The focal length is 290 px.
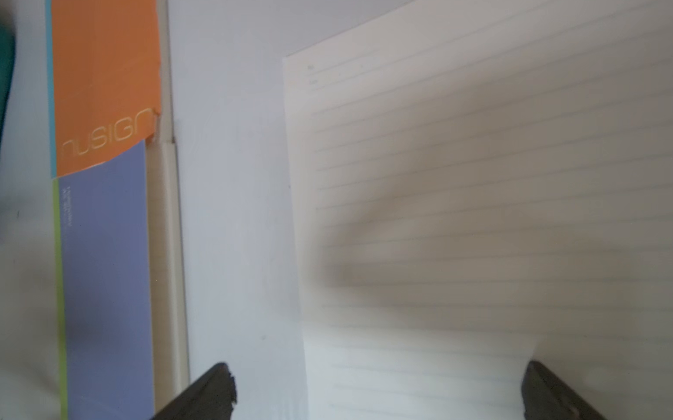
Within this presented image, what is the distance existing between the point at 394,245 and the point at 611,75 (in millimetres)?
89

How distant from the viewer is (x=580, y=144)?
87 millimetres

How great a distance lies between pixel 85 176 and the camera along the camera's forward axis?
0.229 meters

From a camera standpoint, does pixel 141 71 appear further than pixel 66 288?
No

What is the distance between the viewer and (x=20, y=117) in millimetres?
290

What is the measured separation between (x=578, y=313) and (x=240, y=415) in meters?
0.161

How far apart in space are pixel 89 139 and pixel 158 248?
0.103 m

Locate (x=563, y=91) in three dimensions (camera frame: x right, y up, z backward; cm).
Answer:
(7.6, 3.7, -9.0)

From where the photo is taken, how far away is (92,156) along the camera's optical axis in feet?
0.741

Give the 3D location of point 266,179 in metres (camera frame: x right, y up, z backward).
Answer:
(-0.034, 0.014, -0.152)

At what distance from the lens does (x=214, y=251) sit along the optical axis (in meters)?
0.169

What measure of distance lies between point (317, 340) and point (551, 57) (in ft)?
0.455

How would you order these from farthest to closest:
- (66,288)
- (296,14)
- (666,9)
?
(66,288), (296,14), (666,9)

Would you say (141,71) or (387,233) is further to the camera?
(141,71)

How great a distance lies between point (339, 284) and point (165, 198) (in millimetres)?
124

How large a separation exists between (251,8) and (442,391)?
192 millimetres

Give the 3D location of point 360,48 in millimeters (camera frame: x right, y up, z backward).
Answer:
(11, 66, -129)

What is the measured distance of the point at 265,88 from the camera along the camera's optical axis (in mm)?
155

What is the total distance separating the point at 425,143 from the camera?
11.3 centimetres

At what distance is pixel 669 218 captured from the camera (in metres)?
0.076

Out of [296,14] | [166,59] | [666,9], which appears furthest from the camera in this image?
[166,59]

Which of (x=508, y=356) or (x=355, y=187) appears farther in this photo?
(x=355, y=187)

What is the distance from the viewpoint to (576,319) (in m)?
0.086
